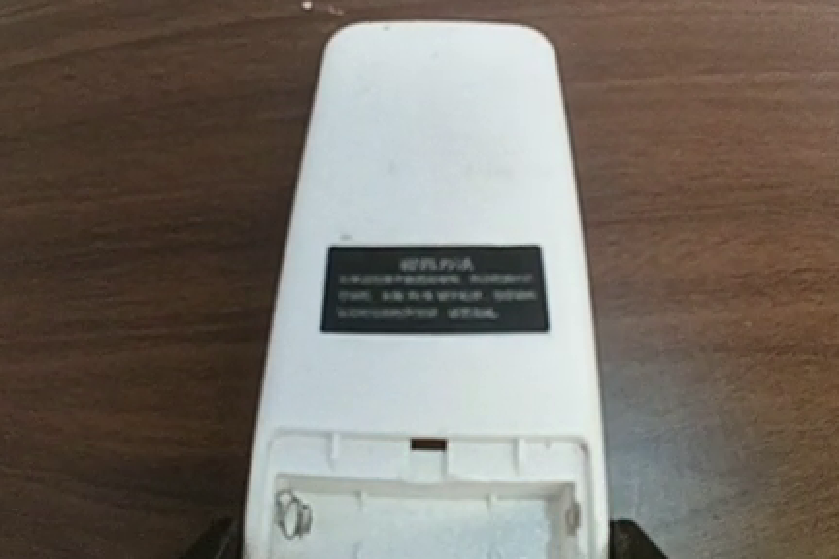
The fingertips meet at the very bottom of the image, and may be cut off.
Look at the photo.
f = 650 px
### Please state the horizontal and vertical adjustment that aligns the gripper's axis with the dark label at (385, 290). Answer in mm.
left 6 millimetres / up 32 millimetres

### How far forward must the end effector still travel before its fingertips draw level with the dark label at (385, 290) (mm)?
28 millimetres

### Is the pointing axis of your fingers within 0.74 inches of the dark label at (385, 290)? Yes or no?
no

